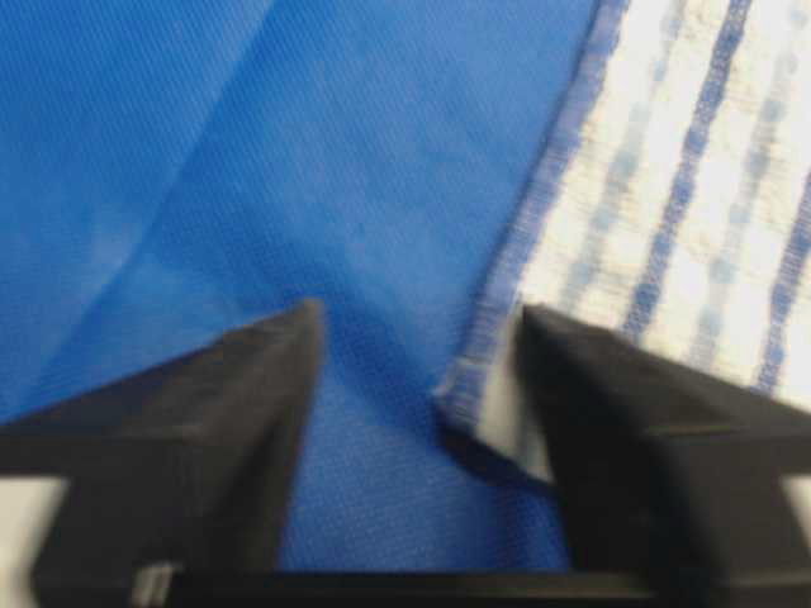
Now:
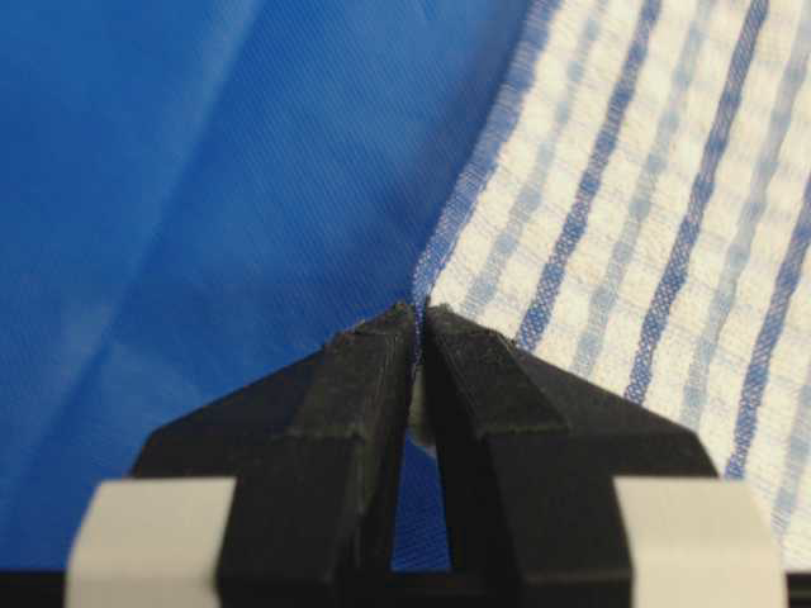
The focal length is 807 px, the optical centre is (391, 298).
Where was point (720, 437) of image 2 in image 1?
out of view
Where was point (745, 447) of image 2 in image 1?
out of view
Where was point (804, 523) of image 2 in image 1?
out of view
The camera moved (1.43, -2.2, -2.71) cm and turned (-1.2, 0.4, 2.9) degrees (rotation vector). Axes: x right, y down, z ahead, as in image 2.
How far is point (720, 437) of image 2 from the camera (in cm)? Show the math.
Same point in image 1: out of view, so can't triangulate
Depth by eye ≈ 18.4 cm
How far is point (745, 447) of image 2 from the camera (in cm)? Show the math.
Same point in image 1: out of view, so can't triangulate
Depth by eye ≈ 18.4 cm
